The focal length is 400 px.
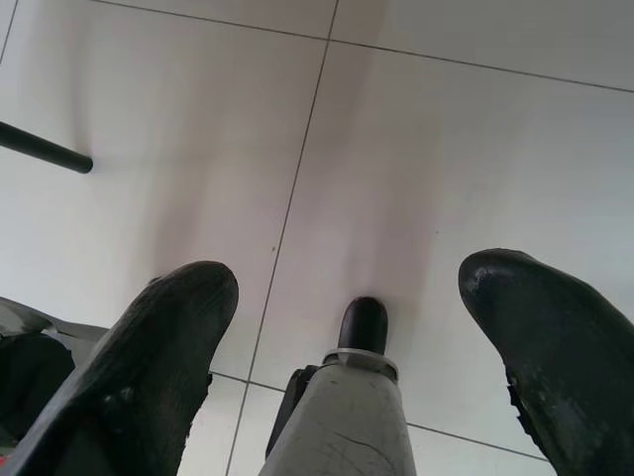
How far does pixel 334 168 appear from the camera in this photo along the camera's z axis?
0.670 m

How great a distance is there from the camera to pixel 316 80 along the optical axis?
2.277 feet

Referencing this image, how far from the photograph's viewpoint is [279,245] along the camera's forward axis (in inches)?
25.94

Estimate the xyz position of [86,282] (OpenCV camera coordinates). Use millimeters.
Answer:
(-394, 87, 702)

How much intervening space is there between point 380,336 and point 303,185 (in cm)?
27.0

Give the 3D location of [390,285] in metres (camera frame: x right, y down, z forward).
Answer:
(0.119, 0.083, 0.633)

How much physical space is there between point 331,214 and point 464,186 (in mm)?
217

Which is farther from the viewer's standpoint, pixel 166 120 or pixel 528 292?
pixel 166 120

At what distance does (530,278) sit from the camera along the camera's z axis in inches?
3.10

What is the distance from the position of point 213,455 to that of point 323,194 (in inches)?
17.91

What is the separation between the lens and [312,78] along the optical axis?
695 millimetres

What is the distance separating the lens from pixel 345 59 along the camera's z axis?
692 millimetres

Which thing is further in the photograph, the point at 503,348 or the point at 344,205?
the point at 344,205

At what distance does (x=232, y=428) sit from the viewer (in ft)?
2.135

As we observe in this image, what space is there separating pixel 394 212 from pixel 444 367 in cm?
25.0

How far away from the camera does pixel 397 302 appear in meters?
0.630

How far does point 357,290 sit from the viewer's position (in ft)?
2.092

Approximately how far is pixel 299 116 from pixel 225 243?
0.814 feet

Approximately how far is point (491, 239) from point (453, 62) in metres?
0.302

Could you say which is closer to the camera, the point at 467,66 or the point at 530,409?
the point at 530,409

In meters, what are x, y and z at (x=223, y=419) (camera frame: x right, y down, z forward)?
(-0.147, 0.304, 0.654)
